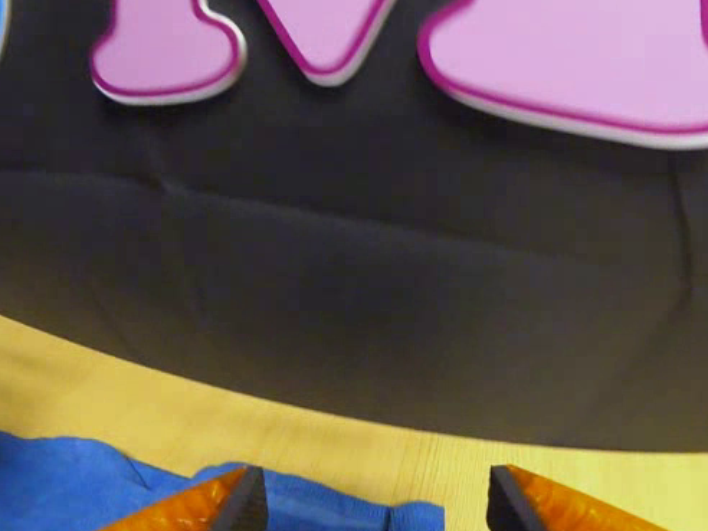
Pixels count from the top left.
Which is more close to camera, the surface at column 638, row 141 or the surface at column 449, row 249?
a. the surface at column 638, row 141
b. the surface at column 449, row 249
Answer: a
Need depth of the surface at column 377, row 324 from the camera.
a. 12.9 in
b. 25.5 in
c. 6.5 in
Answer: a
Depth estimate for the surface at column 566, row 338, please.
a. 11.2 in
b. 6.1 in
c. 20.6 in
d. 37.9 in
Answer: a
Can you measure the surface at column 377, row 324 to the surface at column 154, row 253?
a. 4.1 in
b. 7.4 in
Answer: b
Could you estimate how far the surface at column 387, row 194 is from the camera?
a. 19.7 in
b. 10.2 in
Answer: b
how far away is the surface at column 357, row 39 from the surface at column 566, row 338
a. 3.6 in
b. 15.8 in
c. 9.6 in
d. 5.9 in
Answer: c
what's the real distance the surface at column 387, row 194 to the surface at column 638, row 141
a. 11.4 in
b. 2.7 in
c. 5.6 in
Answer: c
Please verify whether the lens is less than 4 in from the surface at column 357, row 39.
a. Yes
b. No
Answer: b
